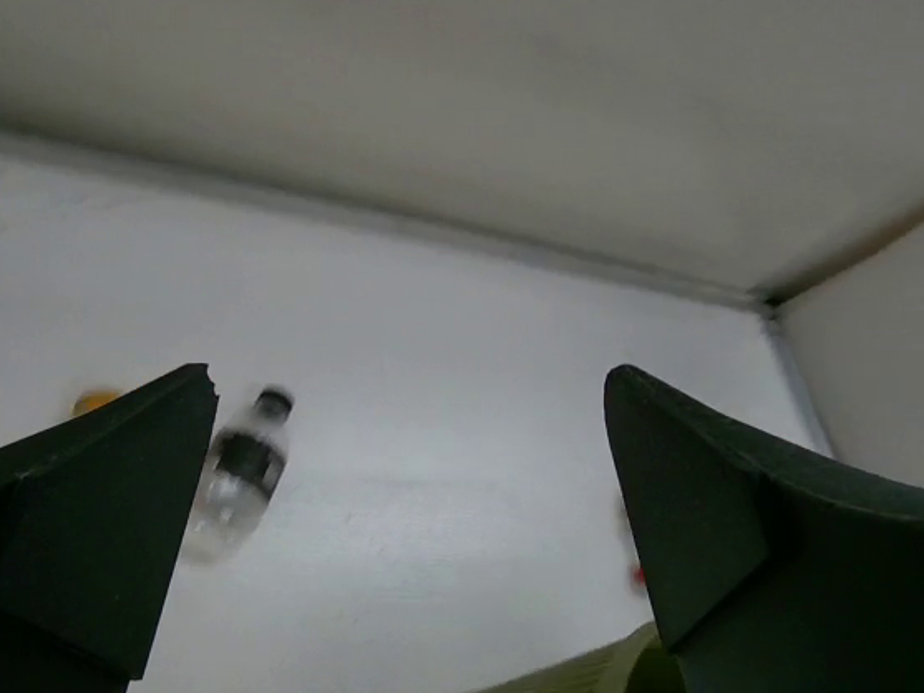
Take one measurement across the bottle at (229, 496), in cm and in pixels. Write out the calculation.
True size ≈ 15.2 cm
Endpoints: (201, 561), (278, 389)
Apparent size = sqrt((278 - 201)^2 + (561 - 389)^2) = 188 px
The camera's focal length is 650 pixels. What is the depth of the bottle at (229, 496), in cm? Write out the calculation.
Depth = focal length * true size / apparent size = 650 * 15.2 / 188 = 52.6 cm
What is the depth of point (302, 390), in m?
0.626
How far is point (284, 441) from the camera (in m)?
0.592
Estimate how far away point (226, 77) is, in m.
0.638
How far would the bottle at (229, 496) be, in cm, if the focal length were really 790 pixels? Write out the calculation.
Depth = focal length * true size / apparent size = 790 * 15.2 / 188 = 63.9 cm
